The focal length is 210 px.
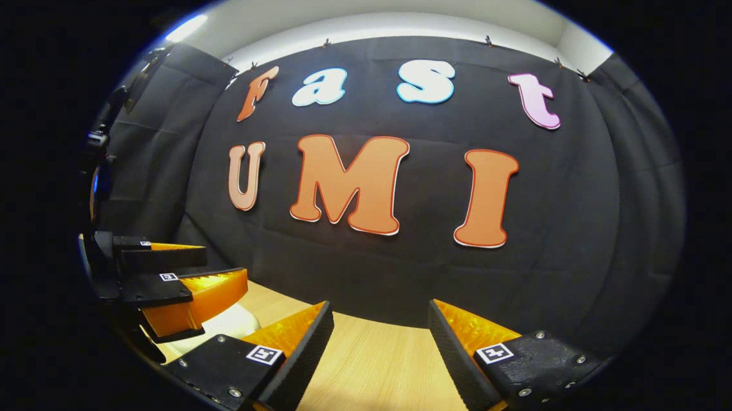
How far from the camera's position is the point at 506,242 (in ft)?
1.616

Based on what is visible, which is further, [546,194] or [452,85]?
[452,85]

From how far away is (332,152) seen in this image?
0.642 metres

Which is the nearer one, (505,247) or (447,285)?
(505,247)

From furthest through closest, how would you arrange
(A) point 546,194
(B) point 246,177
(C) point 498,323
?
1. (B) point 246,177
2. (C) point 498,323
3. (A) point 546,194

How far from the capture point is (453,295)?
1.783 ft

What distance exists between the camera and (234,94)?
897 millimetres

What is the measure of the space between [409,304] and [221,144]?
1.207 m

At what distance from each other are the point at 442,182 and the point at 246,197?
29.39 inches

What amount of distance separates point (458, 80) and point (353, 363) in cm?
101.7

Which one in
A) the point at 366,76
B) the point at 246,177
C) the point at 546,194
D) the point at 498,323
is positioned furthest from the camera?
the point at 246,177

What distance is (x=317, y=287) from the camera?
0.687 m

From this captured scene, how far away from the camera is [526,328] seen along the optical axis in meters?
0.450

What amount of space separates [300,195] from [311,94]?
1.498 ft

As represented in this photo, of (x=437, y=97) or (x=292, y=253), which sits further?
(x=292, y=253)

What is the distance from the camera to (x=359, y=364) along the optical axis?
0.392m

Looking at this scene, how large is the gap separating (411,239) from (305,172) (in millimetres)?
420

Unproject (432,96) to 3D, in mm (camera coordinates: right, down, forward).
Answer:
(203, -398, 551)

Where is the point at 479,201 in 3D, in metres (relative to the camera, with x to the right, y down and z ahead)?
(0.314, -0.015, 0.518)

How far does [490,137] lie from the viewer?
0.500m

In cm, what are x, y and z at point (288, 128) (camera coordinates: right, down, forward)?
(-30.0, -33.5, 71.2)

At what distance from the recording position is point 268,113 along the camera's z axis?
0.757 m

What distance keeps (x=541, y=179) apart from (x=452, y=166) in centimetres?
29.3
